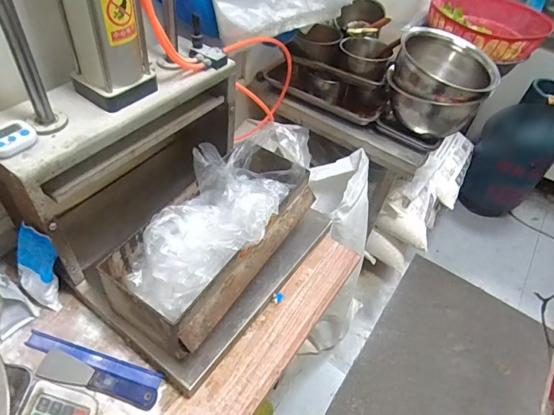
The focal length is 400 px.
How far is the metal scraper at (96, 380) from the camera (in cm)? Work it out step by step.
Endpoints: (40, 361), (155, 400)
Physical size ≈ 20.8 cm
Apparent size = sqrt((155 - 40)^2 + (400 - 361)^2) = 121 px
Depth = focal length * physical size / apparent size = 400 * 20.8 / 121 = 68.8 cm
